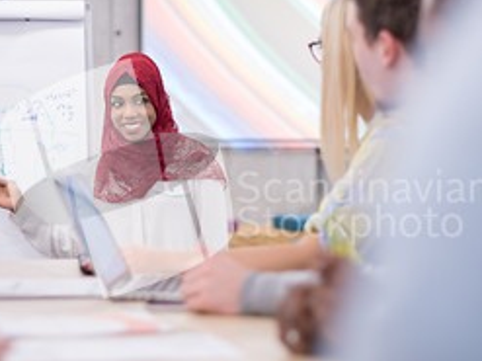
the silver laptop at (x=112, y=252) or the seated person at (x=350, y=194) nearer to camera
A: the silver laptop B: the seated person
B
Give me the direct distance from the silver laptop at (x=112, y=252) to the seated person at (x=350, y=194).
A: 0.29 meters B: 1.01 meters C: 0.54 meters
C
